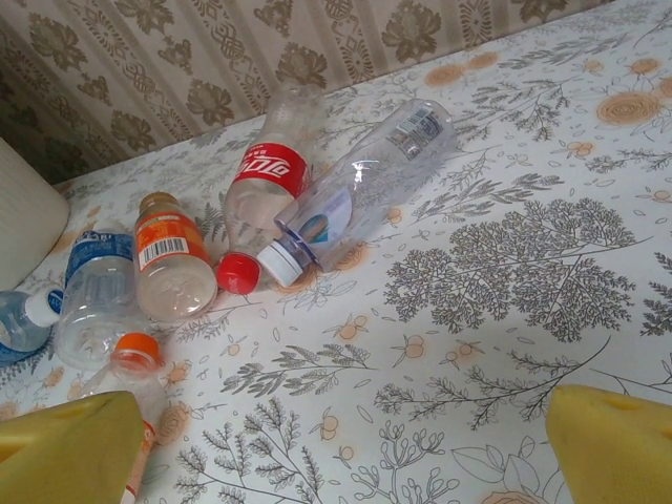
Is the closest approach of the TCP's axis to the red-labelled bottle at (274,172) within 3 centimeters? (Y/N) N
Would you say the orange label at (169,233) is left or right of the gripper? The orange label at (169,233) is positioned to the gripper's left.
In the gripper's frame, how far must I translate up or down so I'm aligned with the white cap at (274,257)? The gripper's vertical error to the white cap at (274,257), expressed in its own frame, is 5.4 centimeters down.
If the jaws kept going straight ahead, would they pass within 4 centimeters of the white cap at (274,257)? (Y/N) N
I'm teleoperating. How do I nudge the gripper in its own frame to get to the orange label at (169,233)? The fingertips will meet the orange label at (169,233) after a gripper-frame move of 13.4 centimeters left, 5.3 centimeters down and 23.3 centimeters forward.
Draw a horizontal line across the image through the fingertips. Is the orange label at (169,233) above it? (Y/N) Y.
